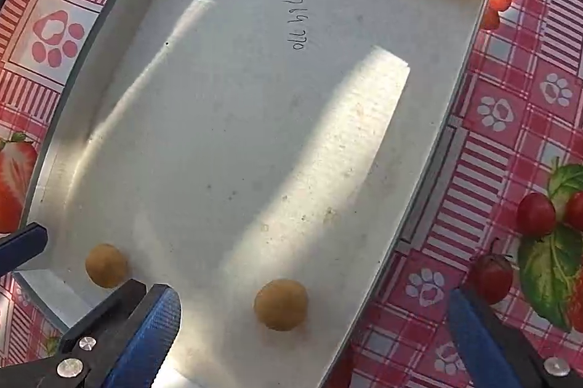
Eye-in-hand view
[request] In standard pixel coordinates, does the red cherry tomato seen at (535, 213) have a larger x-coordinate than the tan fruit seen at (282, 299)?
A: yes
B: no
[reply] A
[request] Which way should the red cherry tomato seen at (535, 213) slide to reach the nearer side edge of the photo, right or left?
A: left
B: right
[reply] B
